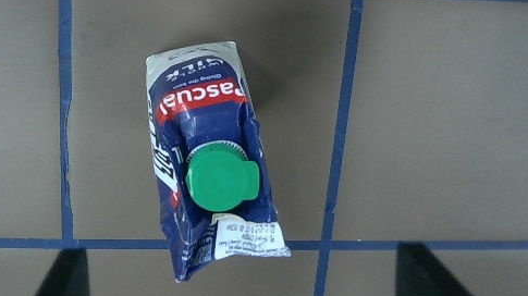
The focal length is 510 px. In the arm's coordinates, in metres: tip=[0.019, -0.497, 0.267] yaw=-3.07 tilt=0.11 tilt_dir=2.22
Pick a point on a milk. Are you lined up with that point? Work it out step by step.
Milk: at (205, 162)
Going straight down, the gripper lands at: (216, 162)
Error right in the picture ≈ -0.006 m
Error up in the picture ≈ -0.001 m
Picture right, in the arm's axes = (cos(yaw), sin(yaw)) = (cos(-3.07), sin(-3.07)) = (-0.997, -0.072)
Picture up, in the arm's axes = (-sin(yaw), cos(yaw)) = (0.072, -0.997)
Move = error right × picture right + error up × picture up = -0.006 × (-0.997, -0.072) + (-0.001) × (0.072, -0.997) = (0.006, 0.001) m
Target = tip + move = (0.019, -0.497) + (0.006, 0.001) = (0.025, -0.496) m
Distance to move = √(0.006² + 0.001²) = 0.006 m
Lined up (within 0.02 m)? 0.006 < 0.02, so yes
